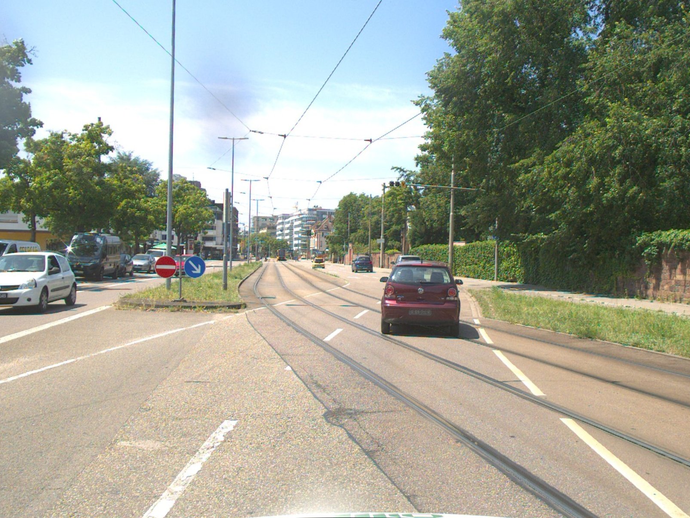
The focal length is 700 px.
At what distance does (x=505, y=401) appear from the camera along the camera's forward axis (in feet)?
24.6

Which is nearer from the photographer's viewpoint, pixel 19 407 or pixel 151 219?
pixel 19 407

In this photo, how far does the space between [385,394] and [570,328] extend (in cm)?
817

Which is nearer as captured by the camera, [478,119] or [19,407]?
[19,407]

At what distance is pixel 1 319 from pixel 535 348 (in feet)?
37.1

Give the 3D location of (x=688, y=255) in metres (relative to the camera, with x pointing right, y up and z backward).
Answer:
(12.01, 0.11, -24.23)

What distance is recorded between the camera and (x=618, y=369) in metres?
9.98

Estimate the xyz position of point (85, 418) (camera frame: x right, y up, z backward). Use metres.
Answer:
(-2.35, -1.37, -6.32)

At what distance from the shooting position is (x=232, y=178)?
2143 inches

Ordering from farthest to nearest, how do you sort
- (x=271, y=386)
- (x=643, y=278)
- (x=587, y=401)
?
1. (x=643, y=278)
2. (x=271, y=386)
3. (x=587, y=401)

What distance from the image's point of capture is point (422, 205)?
68.7 meters

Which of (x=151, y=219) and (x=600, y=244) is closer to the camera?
(x=600, y=244)

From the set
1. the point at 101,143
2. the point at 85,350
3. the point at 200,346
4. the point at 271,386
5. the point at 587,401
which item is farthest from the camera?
the point at 101,143

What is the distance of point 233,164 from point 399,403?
48.7m

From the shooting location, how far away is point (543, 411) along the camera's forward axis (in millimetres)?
6994

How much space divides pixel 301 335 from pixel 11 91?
21554 millimetres

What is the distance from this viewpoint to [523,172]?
106 ft

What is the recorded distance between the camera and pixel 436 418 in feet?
22.1

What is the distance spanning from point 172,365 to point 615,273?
2390cm

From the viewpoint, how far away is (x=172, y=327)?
14216 mm

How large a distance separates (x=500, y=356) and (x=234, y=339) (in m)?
4.79

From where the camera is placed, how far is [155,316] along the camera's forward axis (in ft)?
54.5

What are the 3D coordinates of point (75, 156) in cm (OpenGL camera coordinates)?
(-1488, 537, -3859)
